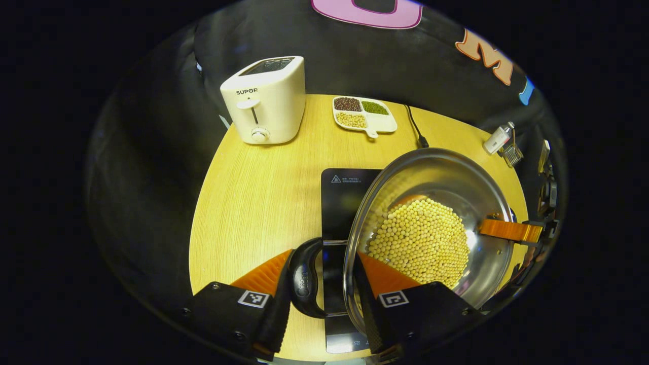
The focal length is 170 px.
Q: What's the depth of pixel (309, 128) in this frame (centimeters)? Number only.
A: 33.8
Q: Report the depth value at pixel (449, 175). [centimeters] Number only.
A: 17.8
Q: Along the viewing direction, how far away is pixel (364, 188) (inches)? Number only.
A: 8.8
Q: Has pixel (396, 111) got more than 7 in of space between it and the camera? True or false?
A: true
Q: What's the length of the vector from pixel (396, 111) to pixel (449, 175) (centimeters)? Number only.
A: 32.2
